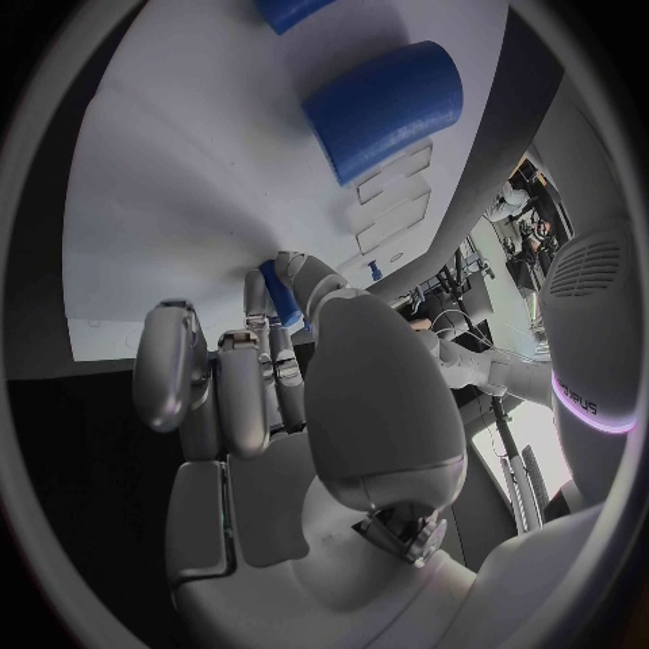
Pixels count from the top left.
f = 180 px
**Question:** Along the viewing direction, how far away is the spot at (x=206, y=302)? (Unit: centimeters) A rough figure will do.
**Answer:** Approximately 14 cm.

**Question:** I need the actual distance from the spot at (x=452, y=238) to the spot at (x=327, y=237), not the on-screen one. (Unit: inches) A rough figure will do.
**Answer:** Approximately 14 in.

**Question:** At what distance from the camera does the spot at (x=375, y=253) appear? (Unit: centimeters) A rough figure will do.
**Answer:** Approximately 21 cm.

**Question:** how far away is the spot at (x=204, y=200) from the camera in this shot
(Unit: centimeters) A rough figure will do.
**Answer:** Approximately 7 cm.

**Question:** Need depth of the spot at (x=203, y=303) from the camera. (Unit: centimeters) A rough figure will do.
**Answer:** Approximately 13 cm.

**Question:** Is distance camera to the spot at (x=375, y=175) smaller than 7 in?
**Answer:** Yep.

